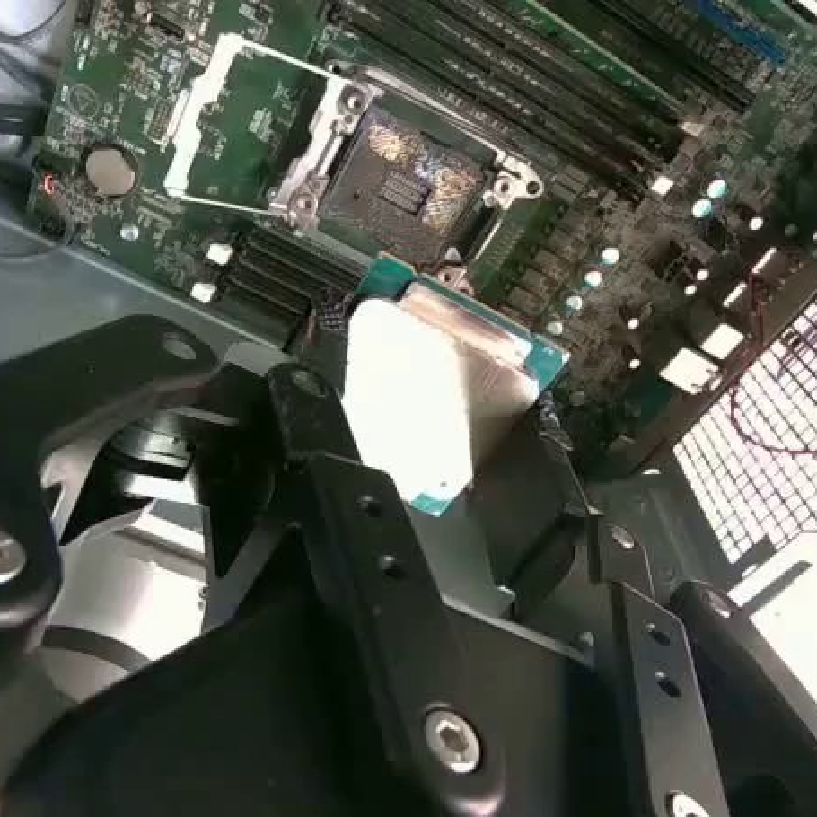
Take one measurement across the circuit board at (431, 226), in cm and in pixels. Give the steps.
Actual size ≈ 32.5 cm
Edge pixels: (43, 226), (790, 226)
Size in the image = 790 - 43 = 747 px
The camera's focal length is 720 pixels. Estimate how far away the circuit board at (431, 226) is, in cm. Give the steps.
Depth = focal length × actual size / size in the image = 720 × 32.5 / 747 = 31.3 cm
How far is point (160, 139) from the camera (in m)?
0.294
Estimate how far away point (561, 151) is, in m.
0.293
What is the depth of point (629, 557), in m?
0.112
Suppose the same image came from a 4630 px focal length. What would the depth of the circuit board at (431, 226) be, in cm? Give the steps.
Depth = focal length × actual size / size in the image = 4630 × 32.5 / 747 = 201.4 cm
